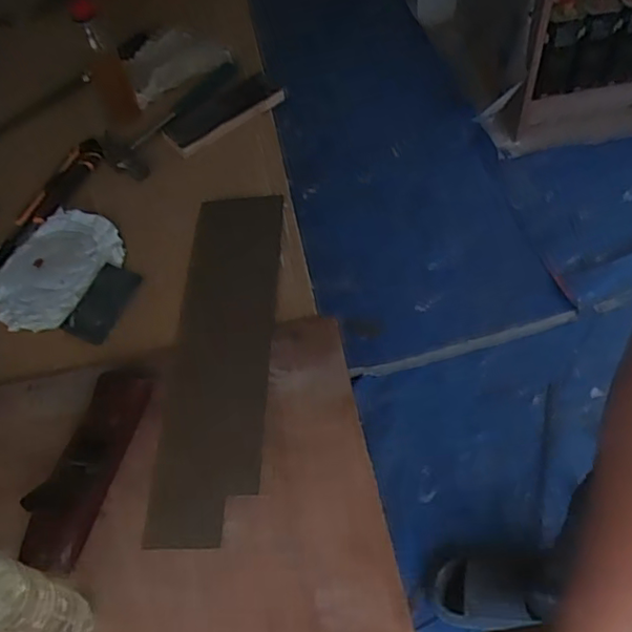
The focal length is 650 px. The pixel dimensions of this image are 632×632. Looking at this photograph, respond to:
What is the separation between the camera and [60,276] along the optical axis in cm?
78.6

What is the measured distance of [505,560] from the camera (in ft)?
3.592

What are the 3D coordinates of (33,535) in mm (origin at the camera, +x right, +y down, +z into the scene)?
(-244, 190, 561)

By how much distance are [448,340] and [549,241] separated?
1.141 ft

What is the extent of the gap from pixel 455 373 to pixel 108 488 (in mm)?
893

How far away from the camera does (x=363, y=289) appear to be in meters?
1.510

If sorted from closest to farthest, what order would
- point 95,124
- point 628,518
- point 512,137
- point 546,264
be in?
1. point 628,518
2. point 95,124
3. point 546,264
4. point 512,137

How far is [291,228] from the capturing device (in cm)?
83.0

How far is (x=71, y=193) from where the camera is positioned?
2.827ft

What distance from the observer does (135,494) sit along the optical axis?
2.031ft

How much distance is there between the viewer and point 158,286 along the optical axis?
2.535 ft

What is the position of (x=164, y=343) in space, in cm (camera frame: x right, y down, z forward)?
(-17.0, 3.1, 73.0)

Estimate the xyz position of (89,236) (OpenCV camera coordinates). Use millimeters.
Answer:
(-286, -100, 824)

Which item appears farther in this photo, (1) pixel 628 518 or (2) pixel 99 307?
(2) pixel 99 307

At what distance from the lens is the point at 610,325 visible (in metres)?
1.354

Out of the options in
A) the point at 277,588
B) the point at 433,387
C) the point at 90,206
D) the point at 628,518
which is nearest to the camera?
the point at 628,518

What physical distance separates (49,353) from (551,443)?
94.4cm

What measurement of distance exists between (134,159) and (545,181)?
109.8cm

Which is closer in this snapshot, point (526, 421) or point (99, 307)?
point (99, 307)

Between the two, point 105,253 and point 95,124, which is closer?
point 105,253

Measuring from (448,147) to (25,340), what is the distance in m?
1.183

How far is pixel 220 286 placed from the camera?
30.20 inches

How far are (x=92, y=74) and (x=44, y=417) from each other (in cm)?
48.8
